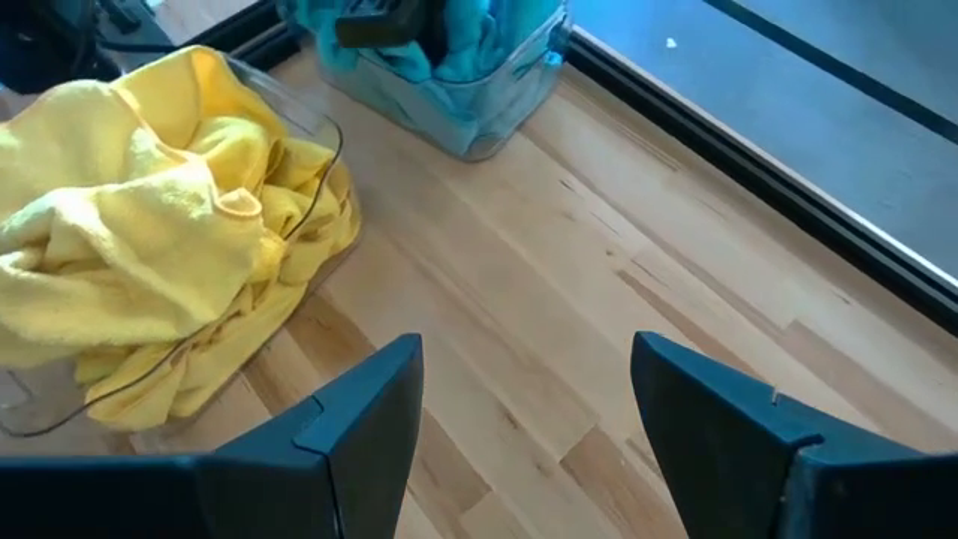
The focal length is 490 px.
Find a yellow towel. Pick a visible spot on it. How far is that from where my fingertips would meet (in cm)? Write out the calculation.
Where the fingertips would meet: pixel (535, 352), depth ≈ 10.9 cm
Yellow towel: pixel (171, 237), depth ≈ 28.1 cm
Forward = object depth − fingertip depth = 28.1 − 10.9 = 17.2 cm
Right of the fingertips ≈ -19.6 cm
Down from the fingertips ≈ -3.7 cm
Straight-line distance = √(forward² + right² + down²) = √(17.2² + (-19.6)² + (-3.7)²) = 26.3 cm
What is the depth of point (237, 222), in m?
0.273
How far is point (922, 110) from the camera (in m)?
1.488
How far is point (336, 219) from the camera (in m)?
0.368
